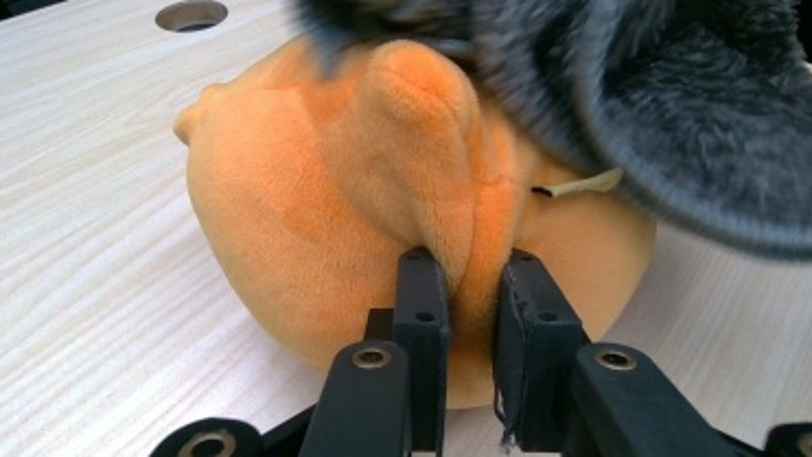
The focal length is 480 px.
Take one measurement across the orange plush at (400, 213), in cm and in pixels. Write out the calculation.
True size: about 7.6 cm
Endpoints: (292, 349), (490, 101)
Apparent size = sqrt((490 - 292)^2 + (349 - 101)^2) = 317 px
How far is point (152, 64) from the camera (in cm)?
29.7
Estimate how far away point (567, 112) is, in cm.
9.6
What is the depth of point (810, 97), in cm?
12.1
